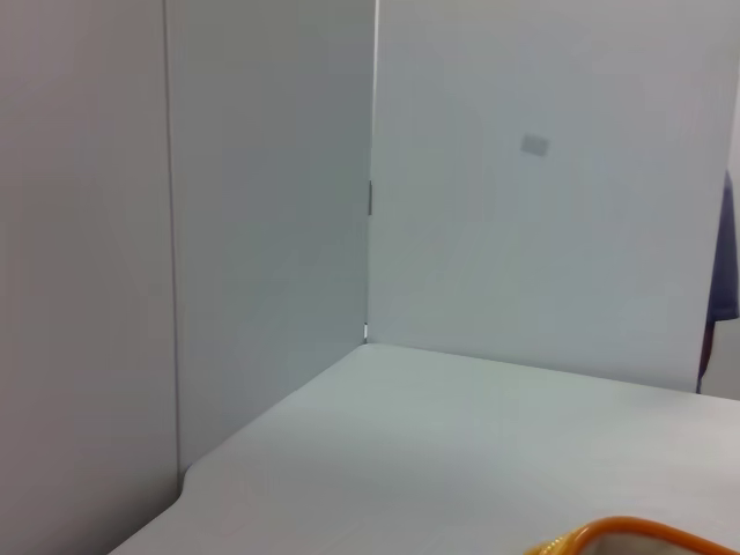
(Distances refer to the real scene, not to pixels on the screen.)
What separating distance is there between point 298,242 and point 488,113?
11.35 inches

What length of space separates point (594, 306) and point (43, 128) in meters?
0.640

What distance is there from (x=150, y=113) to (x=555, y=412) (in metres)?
0.494

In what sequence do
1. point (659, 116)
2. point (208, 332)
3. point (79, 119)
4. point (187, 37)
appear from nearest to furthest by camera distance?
1. point (79, 119)
2. point (187, 37)
3. point (208, 332)
4. point (659, 116)

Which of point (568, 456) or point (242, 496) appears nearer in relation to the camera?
point (242, 496)

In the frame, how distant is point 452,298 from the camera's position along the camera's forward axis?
0.903 m

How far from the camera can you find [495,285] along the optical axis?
0.881 m

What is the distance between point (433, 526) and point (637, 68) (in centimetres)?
54.7

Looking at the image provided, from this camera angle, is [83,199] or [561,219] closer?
[83,199]

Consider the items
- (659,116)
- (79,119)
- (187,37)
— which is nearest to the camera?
(79,119)

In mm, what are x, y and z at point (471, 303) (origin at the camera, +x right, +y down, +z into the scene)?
(139, 29, 896)

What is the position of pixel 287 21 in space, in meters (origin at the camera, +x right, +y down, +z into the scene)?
(-0.071, -0.248, 0.676)

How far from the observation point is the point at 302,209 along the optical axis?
0.741 metres

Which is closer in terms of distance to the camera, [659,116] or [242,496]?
[242,496]

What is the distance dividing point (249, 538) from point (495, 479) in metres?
0.215

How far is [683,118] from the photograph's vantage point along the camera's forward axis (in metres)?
0.773

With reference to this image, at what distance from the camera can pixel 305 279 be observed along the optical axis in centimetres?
76.7

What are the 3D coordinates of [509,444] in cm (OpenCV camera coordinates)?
(13.8, 15.4, 66.2)

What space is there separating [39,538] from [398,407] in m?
0.377

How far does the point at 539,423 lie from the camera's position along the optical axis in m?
0.708

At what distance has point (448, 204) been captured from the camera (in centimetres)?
88.3

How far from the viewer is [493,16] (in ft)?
2.697

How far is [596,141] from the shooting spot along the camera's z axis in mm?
808
